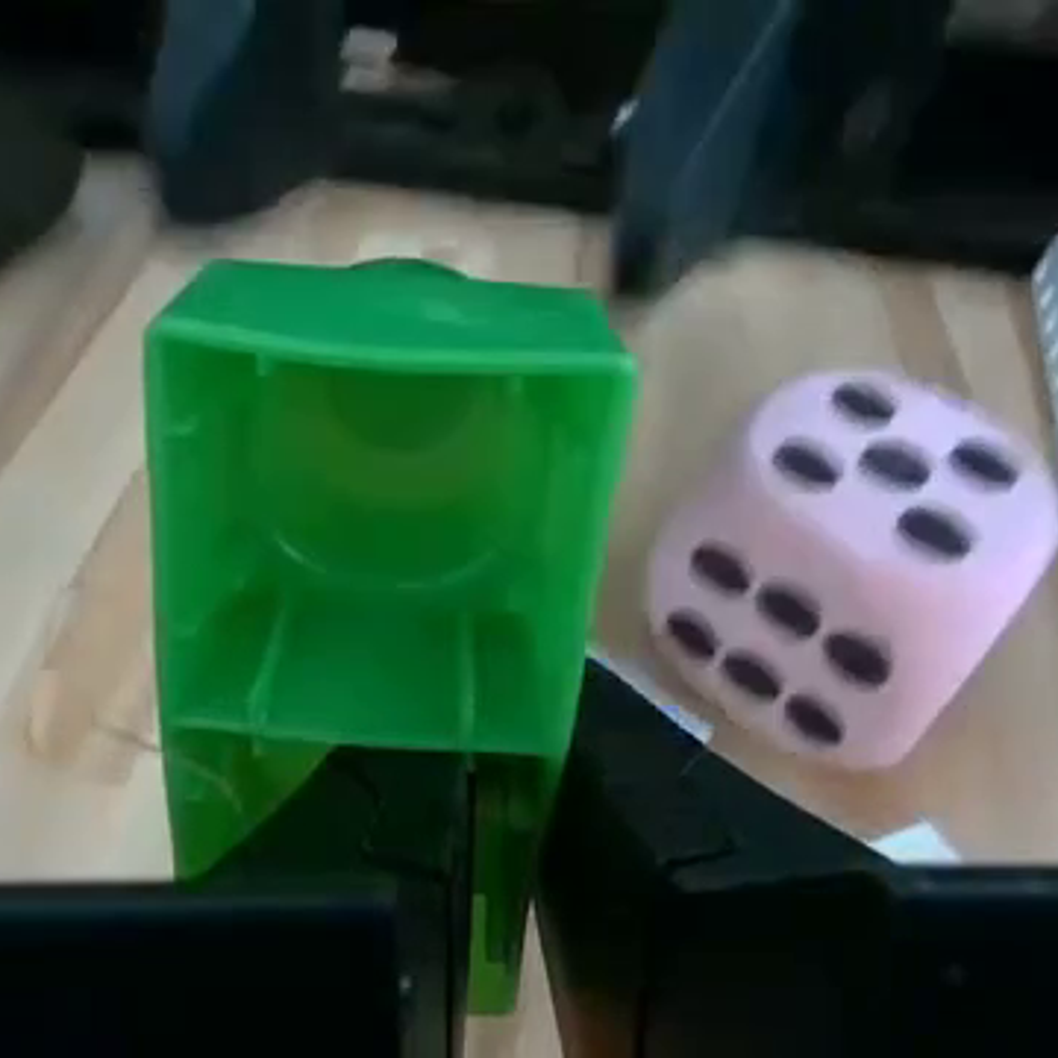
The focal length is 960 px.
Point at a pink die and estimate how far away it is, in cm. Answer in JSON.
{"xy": [853, 553], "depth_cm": 22.0}
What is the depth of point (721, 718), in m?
0.273
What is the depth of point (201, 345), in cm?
6.2
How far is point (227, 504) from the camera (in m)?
0.070
